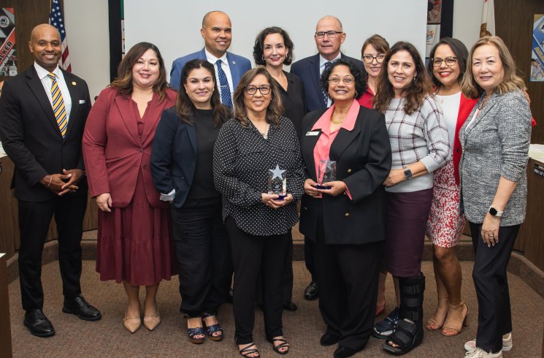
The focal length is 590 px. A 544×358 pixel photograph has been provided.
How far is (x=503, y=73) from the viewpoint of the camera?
110 inches

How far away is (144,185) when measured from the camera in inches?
129

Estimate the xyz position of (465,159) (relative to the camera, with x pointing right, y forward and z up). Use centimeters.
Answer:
(96, 292, 10)

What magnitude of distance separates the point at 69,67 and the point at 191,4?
1515mm

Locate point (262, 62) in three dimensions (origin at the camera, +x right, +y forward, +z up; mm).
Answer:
(-61, 3776, 751)

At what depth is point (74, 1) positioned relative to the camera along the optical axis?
6531mm

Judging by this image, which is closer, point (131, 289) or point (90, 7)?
point (131, 289)

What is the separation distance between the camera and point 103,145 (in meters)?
3.32

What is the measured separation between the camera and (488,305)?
290 centimetres

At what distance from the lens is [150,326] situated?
351cm

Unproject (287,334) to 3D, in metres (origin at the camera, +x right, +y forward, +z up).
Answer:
(0.09, 3.47, -0.92)

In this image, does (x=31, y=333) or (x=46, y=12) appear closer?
(x=31, y=333)

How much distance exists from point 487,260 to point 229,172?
52.7 inches

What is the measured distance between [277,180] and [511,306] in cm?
203

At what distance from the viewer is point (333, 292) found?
3.24 metres

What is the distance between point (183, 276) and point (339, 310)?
0.90 metres

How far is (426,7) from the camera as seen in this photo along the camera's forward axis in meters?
6.25

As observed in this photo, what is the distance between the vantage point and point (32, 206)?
3.33m

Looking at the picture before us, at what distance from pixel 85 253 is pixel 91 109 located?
6.60 feet

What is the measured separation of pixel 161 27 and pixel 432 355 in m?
4.46

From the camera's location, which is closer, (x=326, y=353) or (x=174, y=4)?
(x=326, y=353)
